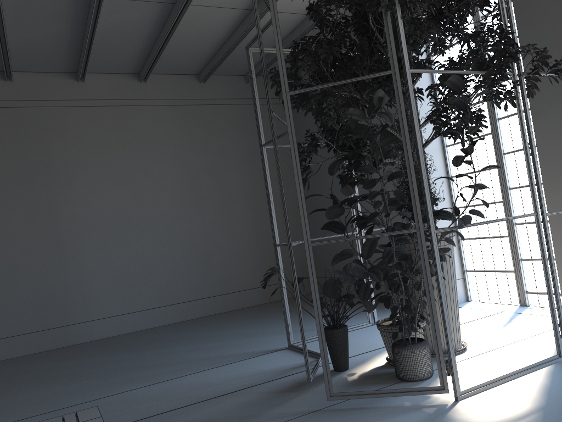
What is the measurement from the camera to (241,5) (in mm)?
6484

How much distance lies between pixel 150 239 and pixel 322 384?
5.05 m

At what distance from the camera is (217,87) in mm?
9035

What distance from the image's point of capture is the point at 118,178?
8.09 metres

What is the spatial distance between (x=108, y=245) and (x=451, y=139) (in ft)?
18.0

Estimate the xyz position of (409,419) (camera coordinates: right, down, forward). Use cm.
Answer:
(81, 131, 306)

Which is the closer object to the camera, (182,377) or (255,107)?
(182,377)

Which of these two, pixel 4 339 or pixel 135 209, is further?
pixel 135 209

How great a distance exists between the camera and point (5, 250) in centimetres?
727

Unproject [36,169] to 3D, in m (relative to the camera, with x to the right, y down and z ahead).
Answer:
(-3.80, -0.64, 7.57)

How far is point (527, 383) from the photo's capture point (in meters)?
3.37

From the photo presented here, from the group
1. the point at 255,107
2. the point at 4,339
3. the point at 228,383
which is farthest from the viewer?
the point at 4,339

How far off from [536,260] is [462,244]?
3.54 ft

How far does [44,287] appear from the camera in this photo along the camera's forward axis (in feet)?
24.5

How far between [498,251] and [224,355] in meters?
3.56

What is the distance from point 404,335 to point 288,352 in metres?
1.67

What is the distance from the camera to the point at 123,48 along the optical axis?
7273 mm

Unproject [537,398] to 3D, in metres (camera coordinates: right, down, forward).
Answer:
(1.63, 1.19, 3.10)

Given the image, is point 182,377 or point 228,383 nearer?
point 228,383

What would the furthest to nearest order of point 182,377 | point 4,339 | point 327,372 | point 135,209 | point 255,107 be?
point 135,209 → point 4,339 → point 255,107 → point 182,377 → point 327,372

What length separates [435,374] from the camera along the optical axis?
151 inches

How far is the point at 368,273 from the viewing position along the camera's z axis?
3.34m

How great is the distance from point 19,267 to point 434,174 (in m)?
6.19
